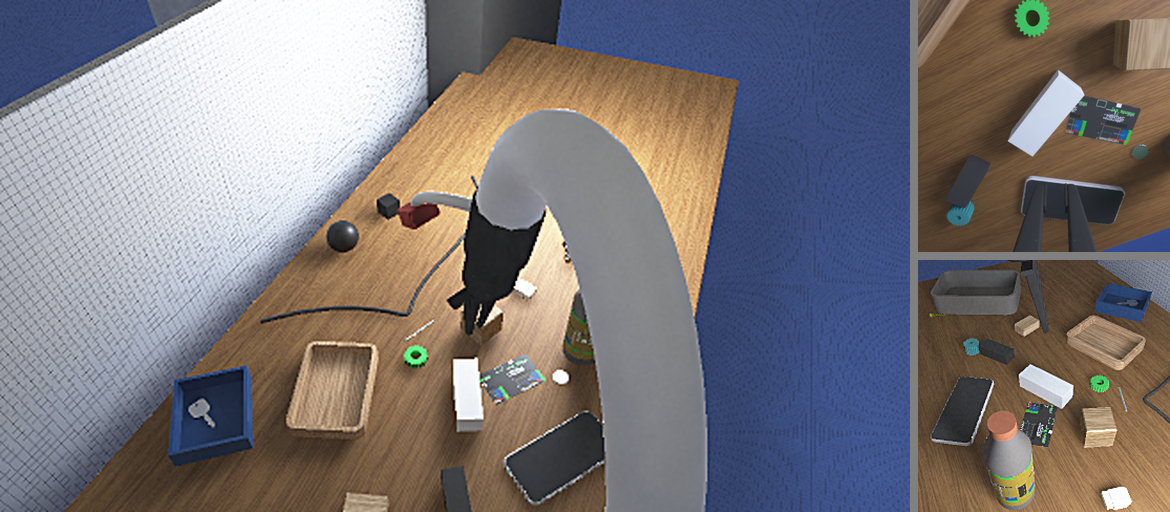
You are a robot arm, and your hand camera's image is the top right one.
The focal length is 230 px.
fingertip closer (the card or the phone): the card
L/R of the coin w.r.t. gripper: right
the block at (x=1045, y=113) horizontal side vs hand: left
the block at (x=1045, y=113) depth along approach from the gripper tips: 4.6 in
end effector lateral offset to the gear at (x=1023, y=13): left: 1.3 in
gripper lateral delta to the cube at (x=1144, y=43): right: 3.2 in
the coin depth along approach from the gripper tips: 5.4 in
